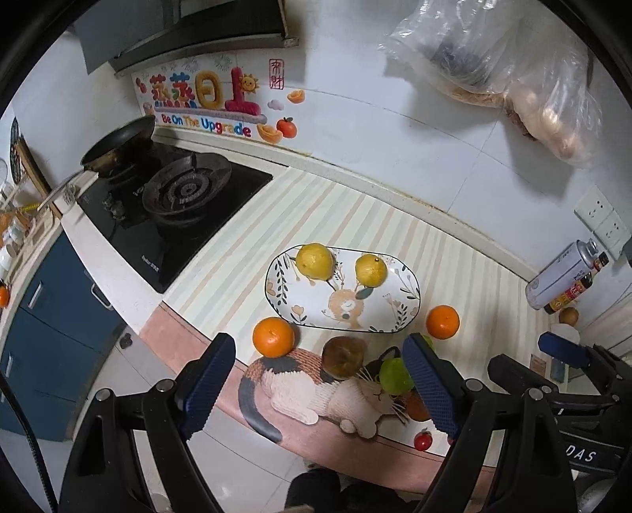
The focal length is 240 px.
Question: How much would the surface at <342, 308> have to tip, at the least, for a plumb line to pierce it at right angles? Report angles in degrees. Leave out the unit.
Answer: 4

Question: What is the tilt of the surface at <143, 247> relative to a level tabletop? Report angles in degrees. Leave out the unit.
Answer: 0

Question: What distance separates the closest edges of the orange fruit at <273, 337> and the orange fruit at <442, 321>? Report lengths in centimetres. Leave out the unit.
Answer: 23

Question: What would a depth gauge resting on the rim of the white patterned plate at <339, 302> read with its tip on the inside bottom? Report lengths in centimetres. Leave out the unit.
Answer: 2

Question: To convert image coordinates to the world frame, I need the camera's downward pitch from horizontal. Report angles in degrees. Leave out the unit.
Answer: 56

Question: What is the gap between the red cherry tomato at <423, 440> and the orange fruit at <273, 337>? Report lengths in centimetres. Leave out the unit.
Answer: 25

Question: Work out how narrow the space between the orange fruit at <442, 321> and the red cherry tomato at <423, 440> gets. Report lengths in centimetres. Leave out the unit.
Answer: 16

